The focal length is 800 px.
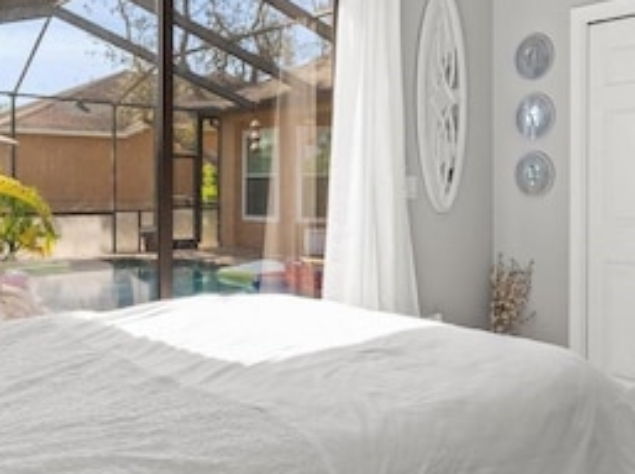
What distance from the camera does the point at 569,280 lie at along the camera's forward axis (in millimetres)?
3957

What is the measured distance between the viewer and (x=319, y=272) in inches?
149

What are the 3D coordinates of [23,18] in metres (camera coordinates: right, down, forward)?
(-0.98, -0.75, 2.86)

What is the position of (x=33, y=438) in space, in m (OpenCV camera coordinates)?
(-0.41, 0.29, 1.24)

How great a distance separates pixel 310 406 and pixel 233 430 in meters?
0.16

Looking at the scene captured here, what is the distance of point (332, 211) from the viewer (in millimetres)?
3569

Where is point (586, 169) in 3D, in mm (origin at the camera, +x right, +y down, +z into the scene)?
(1360, -342, 3876)

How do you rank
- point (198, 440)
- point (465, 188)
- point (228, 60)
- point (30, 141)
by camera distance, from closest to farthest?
point (198, 440)
point (30, 141)
point (228, 60)
point (465, 188)

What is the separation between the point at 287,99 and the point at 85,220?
110 cm

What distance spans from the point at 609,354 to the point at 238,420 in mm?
3024

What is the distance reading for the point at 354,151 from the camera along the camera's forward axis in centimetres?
351

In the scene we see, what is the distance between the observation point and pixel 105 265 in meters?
3.10

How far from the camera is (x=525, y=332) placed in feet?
13.8

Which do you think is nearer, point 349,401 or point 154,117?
point 349,401

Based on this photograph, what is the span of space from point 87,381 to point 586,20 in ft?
10.4

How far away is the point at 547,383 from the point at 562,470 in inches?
6.5

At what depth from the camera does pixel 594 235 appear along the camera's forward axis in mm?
3865

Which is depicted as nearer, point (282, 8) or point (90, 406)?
point (90, 406)

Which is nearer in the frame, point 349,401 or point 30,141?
point 349,401

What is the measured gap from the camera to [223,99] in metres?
3.40

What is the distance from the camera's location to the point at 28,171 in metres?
2.89

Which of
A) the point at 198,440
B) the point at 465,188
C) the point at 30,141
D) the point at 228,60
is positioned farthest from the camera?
the point at 465,188

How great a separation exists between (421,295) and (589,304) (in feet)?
2.79
